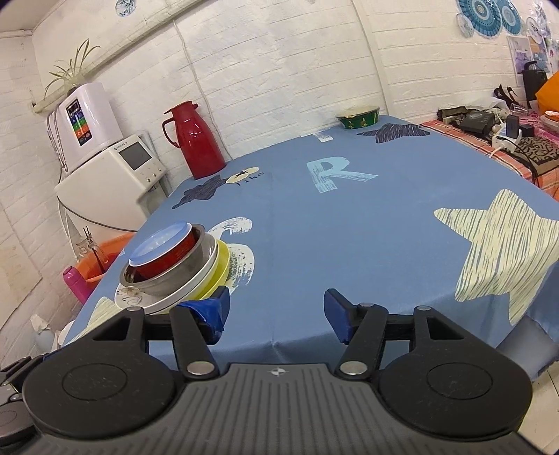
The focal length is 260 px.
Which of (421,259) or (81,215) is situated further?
(81,215)

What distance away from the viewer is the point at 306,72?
84.0 centimetres

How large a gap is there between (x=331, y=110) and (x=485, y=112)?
1.977ft

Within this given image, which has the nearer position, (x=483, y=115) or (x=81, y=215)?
(x=483, y=115)

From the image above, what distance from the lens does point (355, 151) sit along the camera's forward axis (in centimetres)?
61.0

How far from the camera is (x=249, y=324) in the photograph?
0.262m

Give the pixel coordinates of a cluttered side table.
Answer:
(496, 130)

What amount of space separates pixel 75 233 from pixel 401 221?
1250 millimetres

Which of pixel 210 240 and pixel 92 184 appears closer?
pixel 210 240

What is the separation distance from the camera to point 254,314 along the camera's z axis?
0.900 feet

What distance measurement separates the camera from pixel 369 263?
10.98 inches

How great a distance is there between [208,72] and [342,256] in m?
0.887

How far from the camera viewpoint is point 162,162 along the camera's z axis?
3.308 ft

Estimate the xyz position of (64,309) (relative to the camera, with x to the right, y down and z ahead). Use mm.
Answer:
(-902, 341, 769)

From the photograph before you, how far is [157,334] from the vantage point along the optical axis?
8.1 cm

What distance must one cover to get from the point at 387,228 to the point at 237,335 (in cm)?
22.4

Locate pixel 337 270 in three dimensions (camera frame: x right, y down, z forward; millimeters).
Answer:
(65, 48, 290)

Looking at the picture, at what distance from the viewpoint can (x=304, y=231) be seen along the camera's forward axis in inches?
14.89
